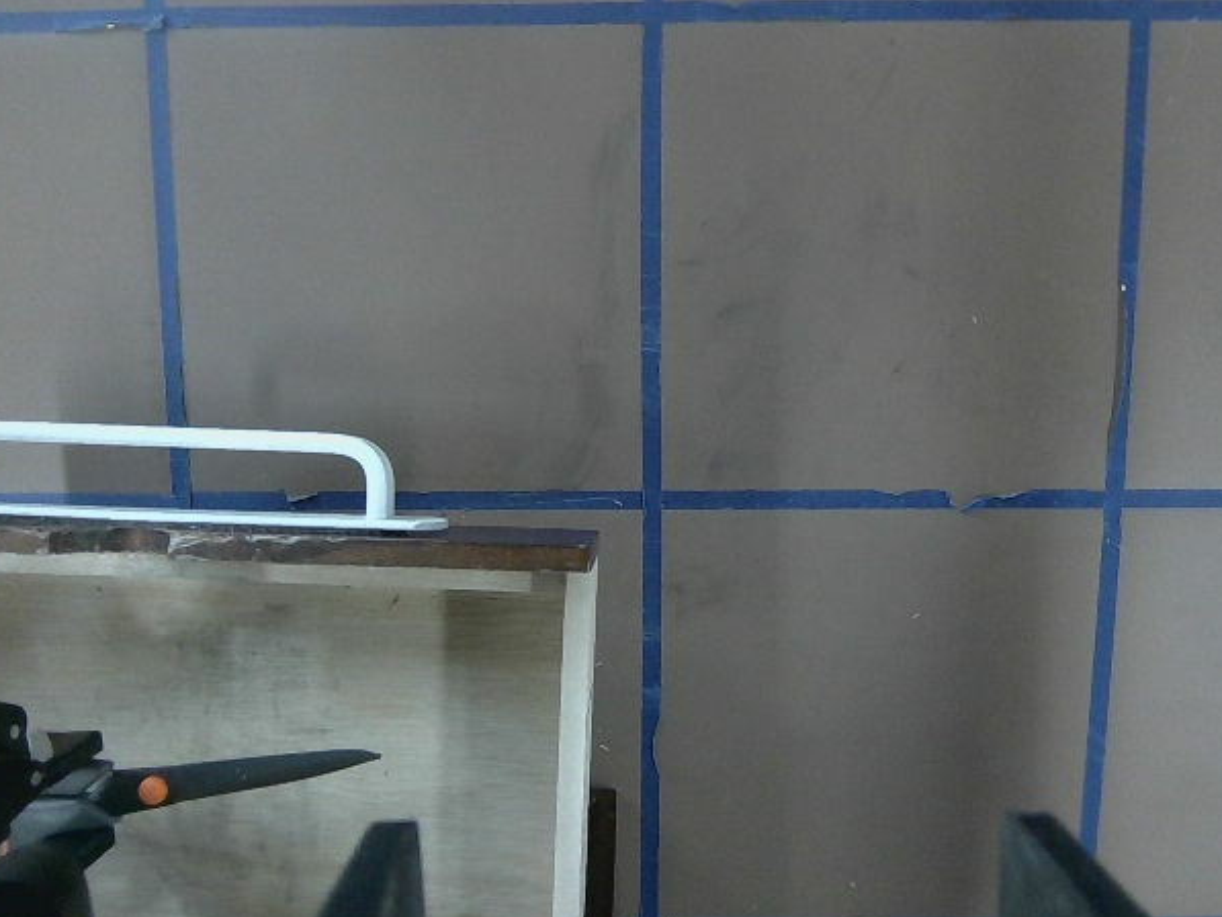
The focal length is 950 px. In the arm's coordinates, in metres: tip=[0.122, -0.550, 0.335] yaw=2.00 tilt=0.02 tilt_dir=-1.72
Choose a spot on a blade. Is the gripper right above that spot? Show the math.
Blade: pixel (140, 789)
Spot straight below the gripper: (670, 547)
Error right in the image: about -0.199 m
Error up in the image: about -0.064 m
Image right, in the arm's axes = (cos(yaw), sin(yaw)) = (cos(2.00), sin(2.00)) = (-0.416, 0.909)
Image up, in the arm's axes = (-sin(yaw), cos(yaw)) = (-0.909, -0.416)
Move = error right * image right + error up * image up = -0.199 * (-0.416, 0.909) + (-0.064) * (-0.909, -0.416) = (0.141, -0.154) m
Goal = tip + move = (0.122, -0.550) + (0.141, -0.154) = (0.263, -0.704) m
Length of the move = sqrt(0.141^2 + (-0.154)^2) = 0.209 m
Lined up (within 0.02 m)? 0.209 >= 0.02, so no
